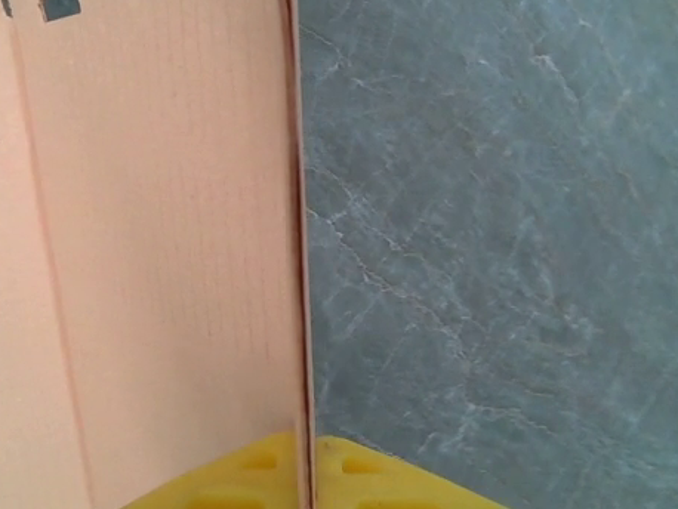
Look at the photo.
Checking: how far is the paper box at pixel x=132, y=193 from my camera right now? 6.3 inches
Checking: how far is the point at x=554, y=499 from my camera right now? 12.0 inches
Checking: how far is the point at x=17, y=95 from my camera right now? 5.8 inches
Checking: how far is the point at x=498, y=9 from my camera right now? 11.4 inches
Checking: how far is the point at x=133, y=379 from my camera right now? 6.7 inches
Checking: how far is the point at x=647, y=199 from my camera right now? 13.5 inches
